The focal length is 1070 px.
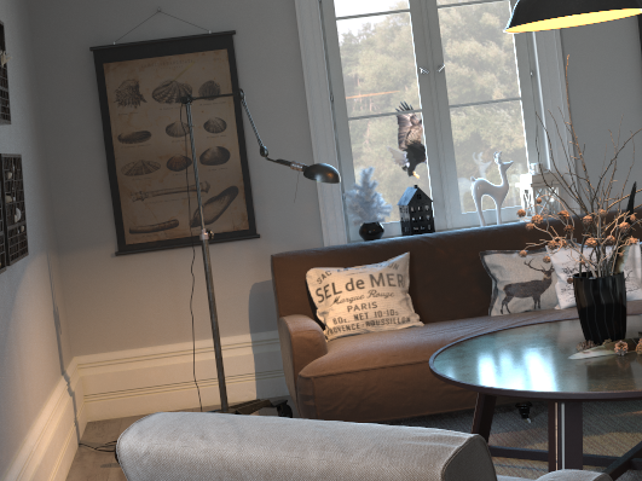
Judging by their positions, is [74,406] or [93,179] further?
[93,179]

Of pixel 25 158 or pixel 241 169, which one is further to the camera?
pixel 241 169

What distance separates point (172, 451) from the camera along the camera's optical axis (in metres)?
2.19

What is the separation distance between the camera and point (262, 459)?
2060mm

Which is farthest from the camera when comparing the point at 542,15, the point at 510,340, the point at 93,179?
the point at 93,179

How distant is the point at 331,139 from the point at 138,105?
3.51ft

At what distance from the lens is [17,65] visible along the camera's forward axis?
16.4 ft

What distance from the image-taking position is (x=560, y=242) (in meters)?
3.96

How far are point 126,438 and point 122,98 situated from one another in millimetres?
3654

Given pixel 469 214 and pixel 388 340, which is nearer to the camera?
pixel 388 340

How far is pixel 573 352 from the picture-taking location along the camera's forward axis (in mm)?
3957

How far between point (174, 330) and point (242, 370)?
43 centimetres

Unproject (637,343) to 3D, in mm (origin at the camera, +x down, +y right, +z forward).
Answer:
(358, 1104, 3881)

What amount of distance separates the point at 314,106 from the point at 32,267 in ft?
6.16

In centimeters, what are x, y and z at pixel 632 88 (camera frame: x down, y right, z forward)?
(-85, 173, 607)

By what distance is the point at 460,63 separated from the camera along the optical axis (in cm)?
599

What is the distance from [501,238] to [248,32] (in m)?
1.75

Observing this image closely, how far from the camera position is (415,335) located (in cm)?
486

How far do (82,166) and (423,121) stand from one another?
1893 millimetres

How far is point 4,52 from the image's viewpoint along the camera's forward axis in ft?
13.6

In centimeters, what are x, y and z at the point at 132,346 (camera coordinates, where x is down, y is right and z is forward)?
(58, -103, 583)

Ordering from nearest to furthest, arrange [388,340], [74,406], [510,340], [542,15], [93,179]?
[542,15]
[510,340]
[388,340]
[74,406]
[93,179]

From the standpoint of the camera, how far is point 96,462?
4.98m
